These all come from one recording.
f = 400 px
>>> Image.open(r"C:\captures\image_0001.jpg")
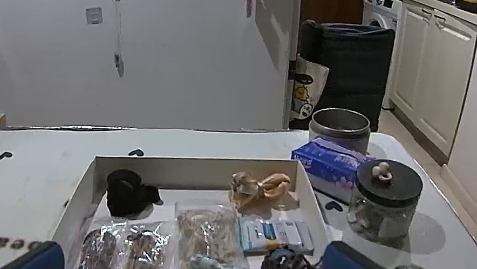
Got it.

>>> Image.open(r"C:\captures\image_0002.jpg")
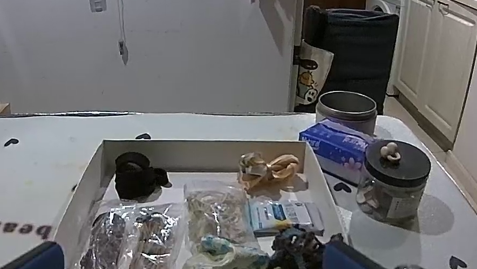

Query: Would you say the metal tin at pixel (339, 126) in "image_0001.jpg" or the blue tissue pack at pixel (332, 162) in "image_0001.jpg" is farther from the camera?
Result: The metal tin.
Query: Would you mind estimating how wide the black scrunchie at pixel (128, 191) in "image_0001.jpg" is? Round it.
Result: 0.08 meters.
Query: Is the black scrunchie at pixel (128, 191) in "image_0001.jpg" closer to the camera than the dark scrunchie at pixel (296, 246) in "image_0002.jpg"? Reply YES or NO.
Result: NO.
